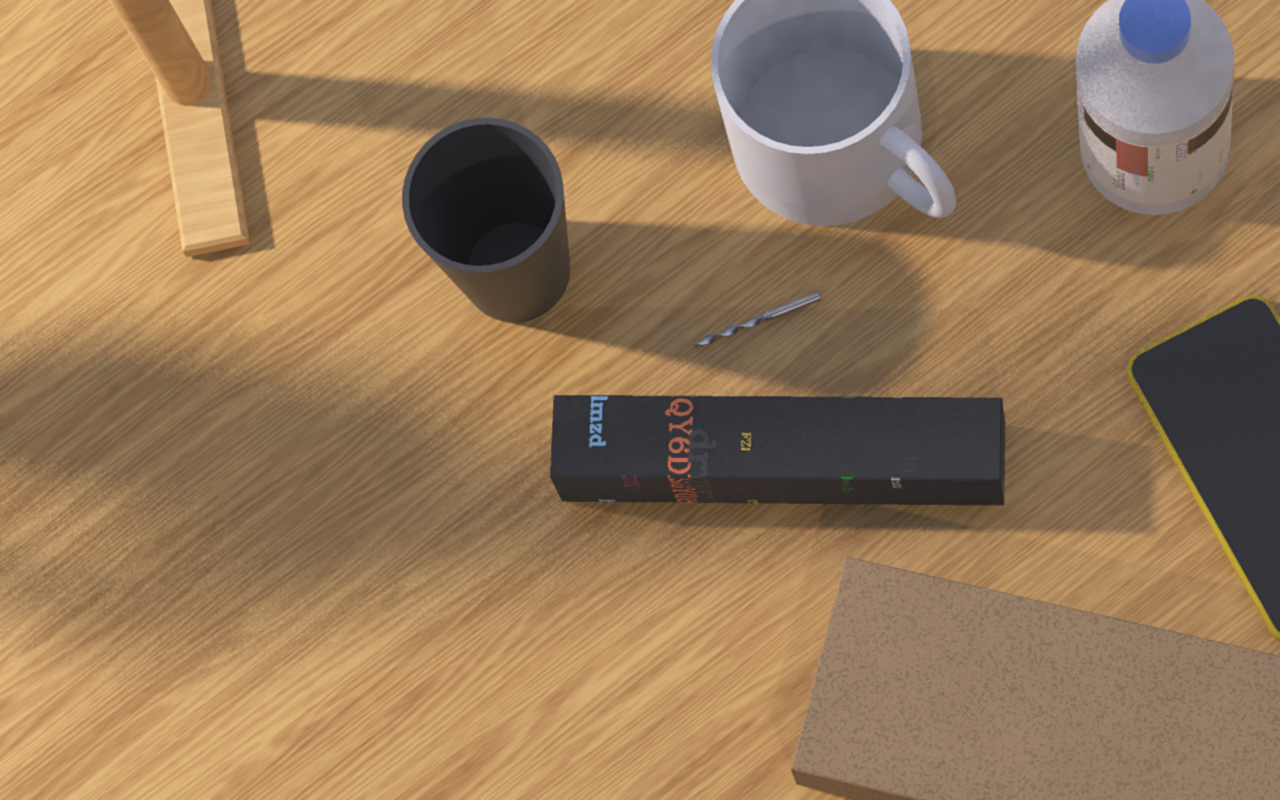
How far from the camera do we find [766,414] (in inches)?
77.64

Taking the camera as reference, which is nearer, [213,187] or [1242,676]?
[1242,676]

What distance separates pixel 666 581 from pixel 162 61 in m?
0.325

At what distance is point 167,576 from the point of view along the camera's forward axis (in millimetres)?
2028

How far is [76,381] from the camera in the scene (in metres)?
2.059

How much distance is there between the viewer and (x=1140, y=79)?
74.91 inches

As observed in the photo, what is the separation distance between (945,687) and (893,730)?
0.096 feet

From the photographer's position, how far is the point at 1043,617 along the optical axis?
194.3 cm

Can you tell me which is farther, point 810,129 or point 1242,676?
point 810,129

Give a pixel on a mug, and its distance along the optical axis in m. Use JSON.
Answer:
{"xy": [824, 101], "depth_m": 2.052}

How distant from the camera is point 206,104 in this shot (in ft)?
6.813

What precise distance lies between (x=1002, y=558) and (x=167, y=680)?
0.376m

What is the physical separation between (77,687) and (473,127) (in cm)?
31.1

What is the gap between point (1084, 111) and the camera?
1.951m

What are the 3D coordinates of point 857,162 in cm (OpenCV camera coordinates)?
(9.5, -10.4, 196.8)

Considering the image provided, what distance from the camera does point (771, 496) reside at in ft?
6.541

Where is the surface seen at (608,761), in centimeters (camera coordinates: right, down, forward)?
(-1.4, 15.9, 198.2)

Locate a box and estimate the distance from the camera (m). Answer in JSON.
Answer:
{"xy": [779, 449], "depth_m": 1.967}
